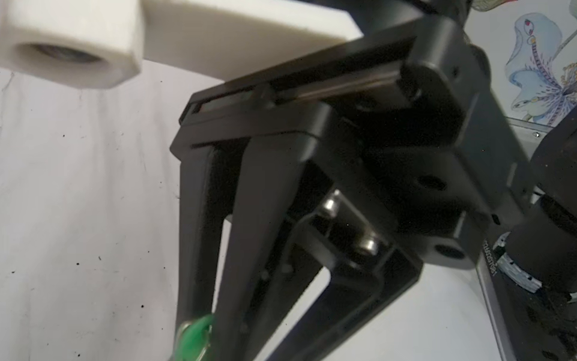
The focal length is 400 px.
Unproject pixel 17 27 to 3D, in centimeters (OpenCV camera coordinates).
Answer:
(-5.0, -2.7, 6.6)

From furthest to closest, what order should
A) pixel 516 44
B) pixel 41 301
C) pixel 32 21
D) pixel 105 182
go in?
1. pixel 516 44
2. pixel 105 182
3. pixel 41 301
4. pixel 32 21

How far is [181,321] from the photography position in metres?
0.12

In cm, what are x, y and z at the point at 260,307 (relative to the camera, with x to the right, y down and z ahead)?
(-0.8, 3.2, 11.0)

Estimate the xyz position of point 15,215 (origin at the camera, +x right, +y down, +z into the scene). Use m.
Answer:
(-0.243, 0.029, 0.313)

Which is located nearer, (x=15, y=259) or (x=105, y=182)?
(x=15, y=259)

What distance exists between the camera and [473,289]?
403 millimetres

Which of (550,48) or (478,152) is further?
(550,48)

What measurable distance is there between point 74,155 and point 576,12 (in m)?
0.63

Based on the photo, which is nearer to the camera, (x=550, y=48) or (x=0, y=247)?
(x=0, y=247)

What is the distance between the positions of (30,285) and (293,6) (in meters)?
0.28

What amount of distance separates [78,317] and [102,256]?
0.191 ft

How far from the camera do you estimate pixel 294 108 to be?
11.3cm

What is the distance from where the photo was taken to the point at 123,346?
262 mm

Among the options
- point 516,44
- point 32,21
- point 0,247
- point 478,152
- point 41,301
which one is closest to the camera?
point 32,21

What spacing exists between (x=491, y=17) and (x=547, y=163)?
32.5 centimetres

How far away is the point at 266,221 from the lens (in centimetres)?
10.6

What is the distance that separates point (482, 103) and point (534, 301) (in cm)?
34.2

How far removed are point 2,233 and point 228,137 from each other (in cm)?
28.8

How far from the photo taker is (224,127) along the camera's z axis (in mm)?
130

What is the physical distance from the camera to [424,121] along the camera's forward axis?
4.35 inches

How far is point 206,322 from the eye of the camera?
116mm

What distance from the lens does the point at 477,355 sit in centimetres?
35.0
